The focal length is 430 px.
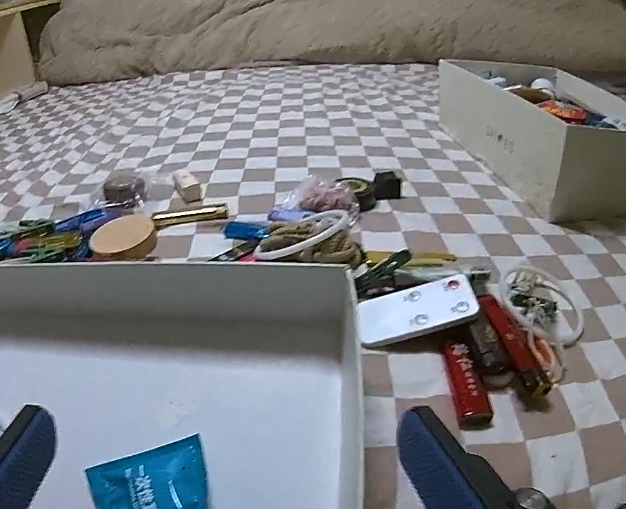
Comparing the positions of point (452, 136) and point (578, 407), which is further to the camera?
point (452, 136)

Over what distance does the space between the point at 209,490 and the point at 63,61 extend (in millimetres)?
1242

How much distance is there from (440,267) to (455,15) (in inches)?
36.67

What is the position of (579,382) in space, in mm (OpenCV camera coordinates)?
(189, 81, 244)

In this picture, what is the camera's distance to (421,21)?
969 millimetres

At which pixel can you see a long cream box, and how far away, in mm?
(549, 147), 409 mm

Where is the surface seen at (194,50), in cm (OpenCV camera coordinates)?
(-29.5, -56.2, 103.1)

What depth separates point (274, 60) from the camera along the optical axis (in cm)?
103.9

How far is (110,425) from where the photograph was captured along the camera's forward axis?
0.700ft

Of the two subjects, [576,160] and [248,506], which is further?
[576,160]

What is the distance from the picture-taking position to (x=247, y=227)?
400 millimetres

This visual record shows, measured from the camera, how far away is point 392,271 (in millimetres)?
327

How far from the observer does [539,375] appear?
231mm

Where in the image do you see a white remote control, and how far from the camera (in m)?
(418, 312), 0.286 m

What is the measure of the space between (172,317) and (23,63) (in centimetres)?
122.0

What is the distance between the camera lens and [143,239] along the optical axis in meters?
0.38

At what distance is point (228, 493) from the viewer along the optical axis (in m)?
0.19

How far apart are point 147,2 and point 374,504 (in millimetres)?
1283
